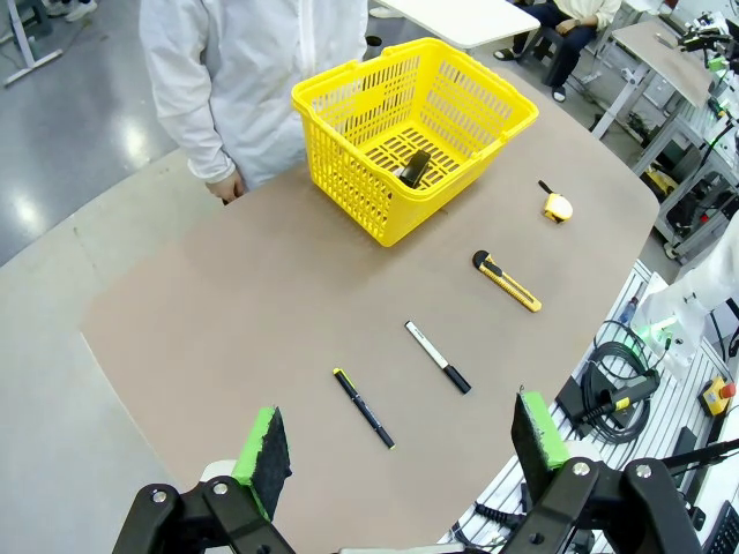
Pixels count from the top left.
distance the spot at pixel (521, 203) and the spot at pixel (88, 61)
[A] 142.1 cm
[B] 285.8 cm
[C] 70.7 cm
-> B
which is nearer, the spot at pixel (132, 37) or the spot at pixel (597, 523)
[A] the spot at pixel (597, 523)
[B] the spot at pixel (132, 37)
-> A
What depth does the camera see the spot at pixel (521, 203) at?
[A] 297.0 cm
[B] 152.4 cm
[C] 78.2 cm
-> C
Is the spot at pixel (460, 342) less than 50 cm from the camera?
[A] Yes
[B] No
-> B
